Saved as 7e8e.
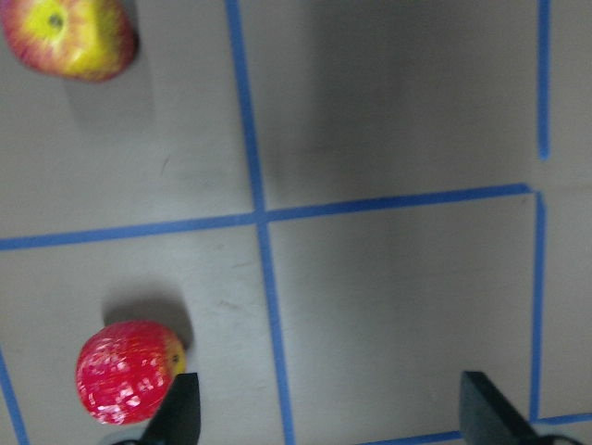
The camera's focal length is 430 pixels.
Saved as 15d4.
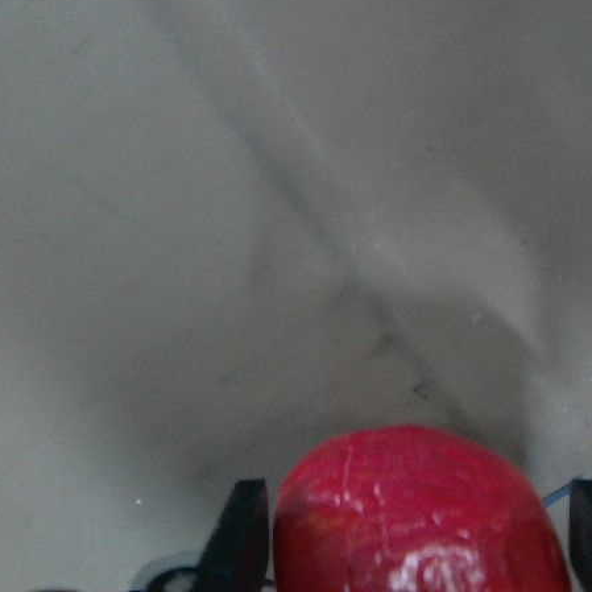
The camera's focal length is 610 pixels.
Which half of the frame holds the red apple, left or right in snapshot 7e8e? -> Left
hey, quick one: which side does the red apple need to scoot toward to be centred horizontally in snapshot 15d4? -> Left
